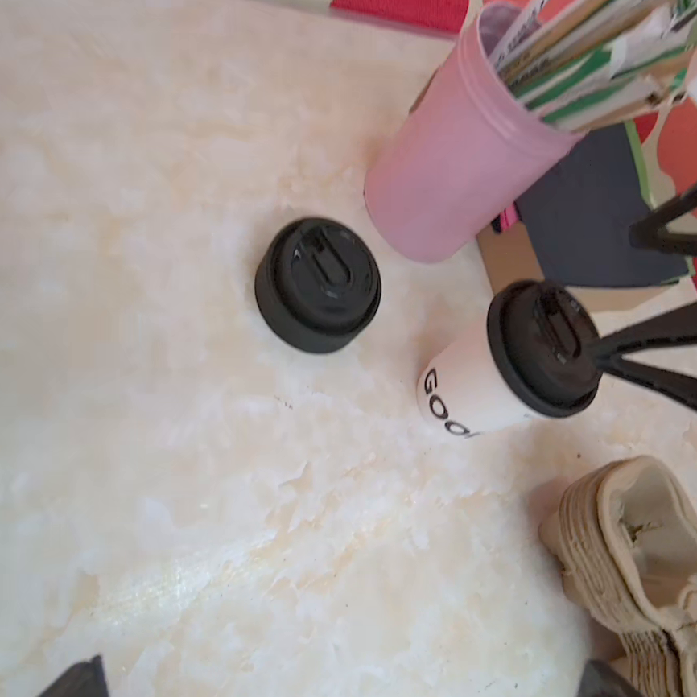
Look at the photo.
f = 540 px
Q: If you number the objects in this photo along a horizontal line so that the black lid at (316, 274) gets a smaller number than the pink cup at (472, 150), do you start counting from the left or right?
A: left
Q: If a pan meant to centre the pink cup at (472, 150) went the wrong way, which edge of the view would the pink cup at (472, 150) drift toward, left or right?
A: right
